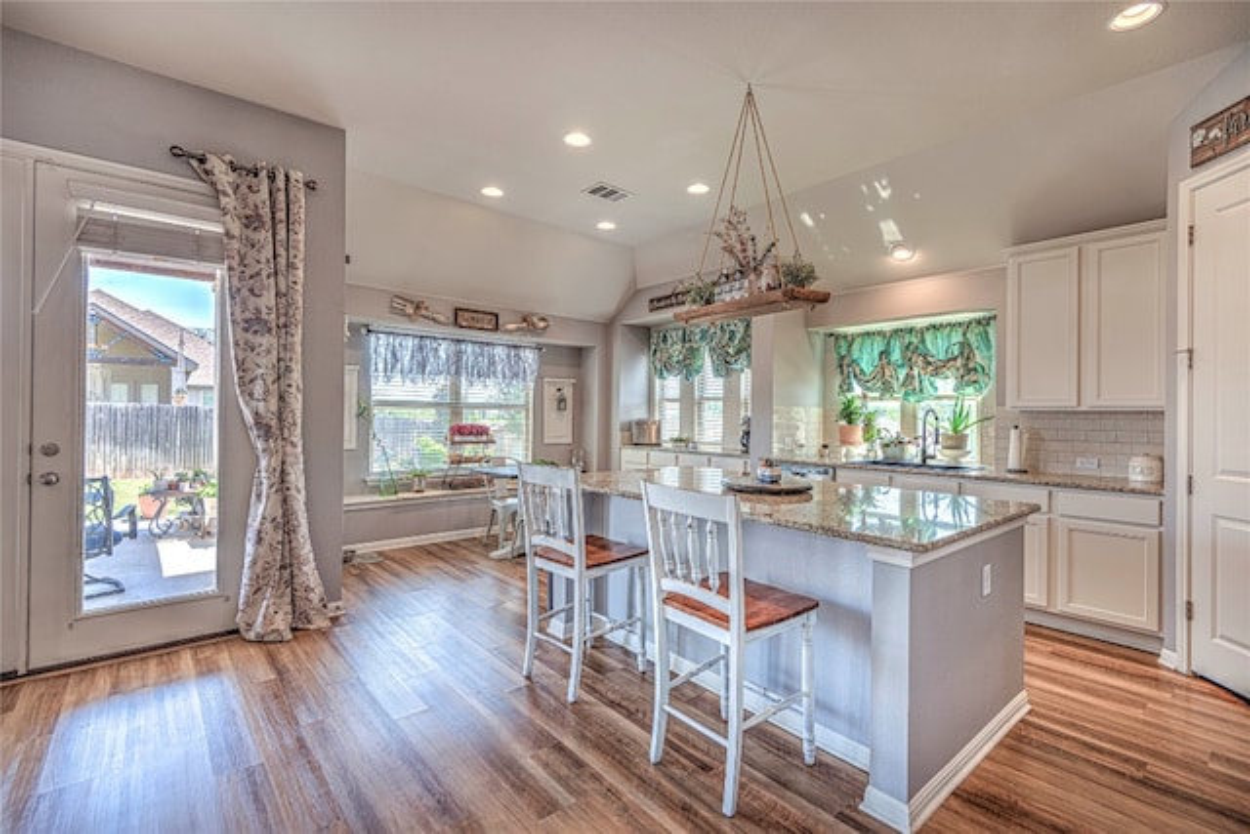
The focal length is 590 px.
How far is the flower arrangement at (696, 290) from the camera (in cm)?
308.2
